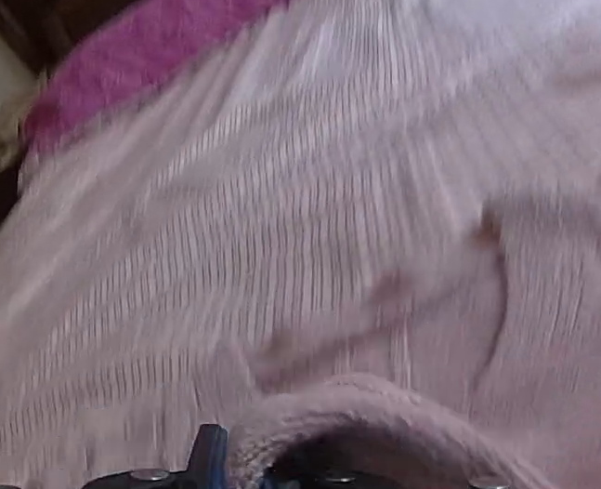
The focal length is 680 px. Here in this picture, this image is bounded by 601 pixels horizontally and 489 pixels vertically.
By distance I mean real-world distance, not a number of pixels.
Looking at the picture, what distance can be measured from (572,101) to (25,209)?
3.464 feet

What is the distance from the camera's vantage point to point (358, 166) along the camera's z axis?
1.453ft

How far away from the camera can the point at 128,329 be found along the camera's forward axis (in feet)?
1.491

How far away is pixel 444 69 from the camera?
502mm

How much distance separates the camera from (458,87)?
17.63 inches

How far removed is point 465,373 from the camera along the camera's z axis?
0.241 metres

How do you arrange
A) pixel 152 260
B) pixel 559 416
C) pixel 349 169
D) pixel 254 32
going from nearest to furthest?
pixel 559 416
pixel 349 169
pixel 152 260
pixel 254 32

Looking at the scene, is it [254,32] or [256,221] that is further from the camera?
[254,32]

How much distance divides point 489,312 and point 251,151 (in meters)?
0.391

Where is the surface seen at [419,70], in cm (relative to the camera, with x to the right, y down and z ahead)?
(9.5, -13.8, 53.9)

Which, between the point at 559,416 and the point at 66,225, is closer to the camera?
the point at 559,416

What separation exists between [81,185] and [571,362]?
963mm

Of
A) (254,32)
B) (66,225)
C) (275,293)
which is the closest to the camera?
(275,293)

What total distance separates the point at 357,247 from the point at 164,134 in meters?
0.709

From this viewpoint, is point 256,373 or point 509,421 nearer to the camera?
point 509,421

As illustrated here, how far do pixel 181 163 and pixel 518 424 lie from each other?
1.931 feet

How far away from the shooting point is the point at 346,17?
90.0 cm

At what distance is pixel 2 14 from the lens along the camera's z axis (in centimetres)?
201.8

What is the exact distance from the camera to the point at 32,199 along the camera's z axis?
1.224 meters

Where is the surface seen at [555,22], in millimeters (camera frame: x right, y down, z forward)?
(176, -153, 441)

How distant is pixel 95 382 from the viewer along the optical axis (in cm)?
41.3

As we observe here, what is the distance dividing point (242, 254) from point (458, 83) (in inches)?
7.25

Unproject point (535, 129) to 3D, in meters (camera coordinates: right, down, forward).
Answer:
(0.122, -0.060, 0.346)
